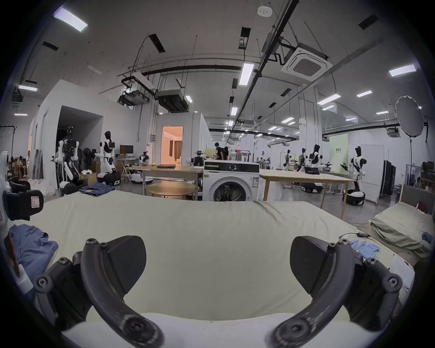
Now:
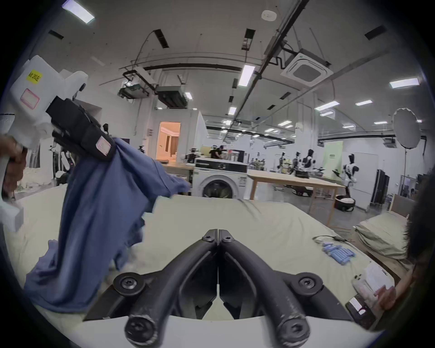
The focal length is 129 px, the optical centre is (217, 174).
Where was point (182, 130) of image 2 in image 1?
[184, 134]
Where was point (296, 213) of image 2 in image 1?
[315, 211]
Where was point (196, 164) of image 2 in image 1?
[205, 167]
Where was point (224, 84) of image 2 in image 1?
[223, 85]
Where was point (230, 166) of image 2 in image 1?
[241, 167]
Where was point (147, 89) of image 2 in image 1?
[147, 95]
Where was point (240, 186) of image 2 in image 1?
[253, 187]
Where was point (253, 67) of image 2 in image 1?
[252, 65]
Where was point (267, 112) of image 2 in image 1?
[269, 110]
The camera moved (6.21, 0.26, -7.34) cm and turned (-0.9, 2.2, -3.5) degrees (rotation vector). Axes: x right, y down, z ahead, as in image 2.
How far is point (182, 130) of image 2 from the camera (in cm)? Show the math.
Same point in image 1: (184, 134)
Lens distortion: small
Without the rotation = (184, 134) rotated by (0.9, -2.2, 3.5) degrees = (181, 129)
Parallax in x = 181 - 182 = -1 px, too small to triangulate
Depth ≈ 598.2 cm
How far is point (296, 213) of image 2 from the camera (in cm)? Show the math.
Same point in image 1: (315, 211)
Lens distortion: too large to triangulate
Depth ≈ 78.9 cm
